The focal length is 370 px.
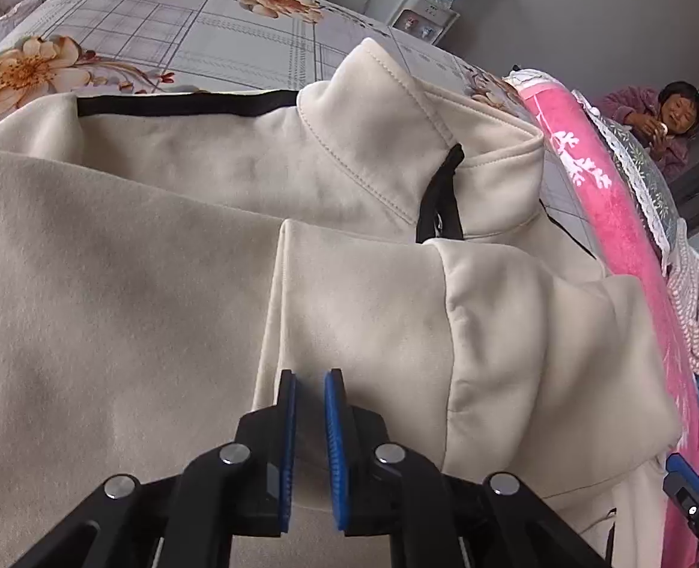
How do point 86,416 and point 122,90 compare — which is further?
point 122,90

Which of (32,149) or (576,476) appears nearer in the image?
(32,149)

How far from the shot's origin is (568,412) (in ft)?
0.58

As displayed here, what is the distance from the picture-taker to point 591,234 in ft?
1.14

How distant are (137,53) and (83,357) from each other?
19.7cm

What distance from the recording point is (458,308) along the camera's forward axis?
149 millimetres

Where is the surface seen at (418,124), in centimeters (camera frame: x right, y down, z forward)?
(3.8, -8.4, 18.2)

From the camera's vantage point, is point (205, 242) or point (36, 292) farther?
point (205, 242)

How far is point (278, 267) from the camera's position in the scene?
138 millimetres

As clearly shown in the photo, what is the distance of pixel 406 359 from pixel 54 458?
128 millimetres

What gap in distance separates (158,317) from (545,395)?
0.591 feet

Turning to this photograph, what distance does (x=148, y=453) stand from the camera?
0.305ft

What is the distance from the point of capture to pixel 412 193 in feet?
0.63

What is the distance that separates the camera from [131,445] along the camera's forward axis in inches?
3.59

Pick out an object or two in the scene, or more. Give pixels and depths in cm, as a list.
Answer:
- sleeve (364, 311): 13.9 cm
- stand-up collar (388, 130): 17.9 cm

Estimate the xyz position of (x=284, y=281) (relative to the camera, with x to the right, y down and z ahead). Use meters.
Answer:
(-0.024, -0.001, 0.135)

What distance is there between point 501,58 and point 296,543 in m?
2.12

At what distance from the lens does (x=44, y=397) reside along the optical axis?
0.08m
